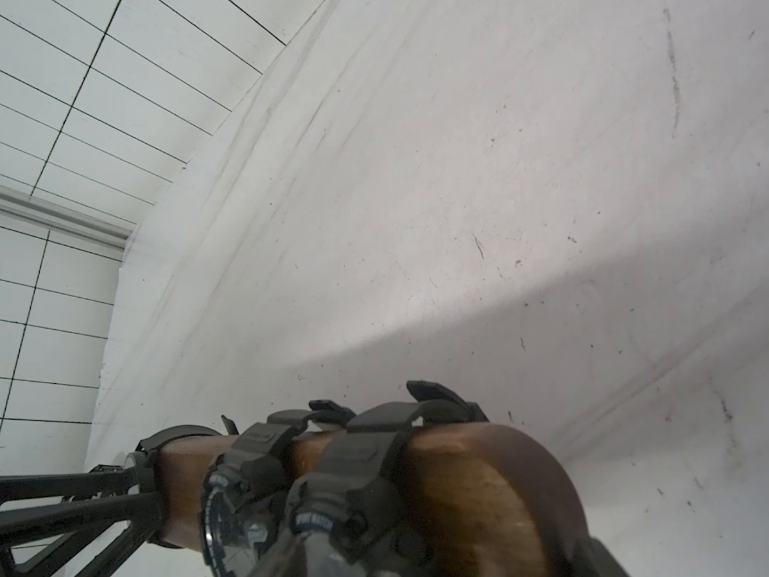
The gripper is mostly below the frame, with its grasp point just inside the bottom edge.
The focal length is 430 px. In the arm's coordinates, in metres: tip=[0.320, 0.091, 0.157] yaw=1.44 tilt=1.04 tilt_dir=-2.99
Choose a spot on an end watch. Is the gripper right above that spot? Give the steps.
End watch: at (372, 570)
Spot straight below the gripper: (457, 563)
Gap right in the picture ≈ -0.018 m
Gap up in the picture ≈ -0.001 m
Picture right, in the arm's axes = (cos(yaw), sin(yaw)) = (cos(1.44), sin(1.44)) = (0.130, 0.991)
Picture up, in the arm's axes = (-sin(yaw), cos(yaw)) = (-0.991, 0.130)
Move = gap right · picture right + gap up · picture up = -0.018 · (0.130, 0.991) + (-0.001) · (-0.991, 0.130) = (-0.001, -0.018) m
Goal = tip + move = (0.320, 0.091) + (-0.001, -0.018) = (0.319, 0.073) m
Length of the move = √((-0.001)² + (-0.018)²) = 0.018 m
Lined up (within 0.02 m)? 0.018 < 0.02, so yes
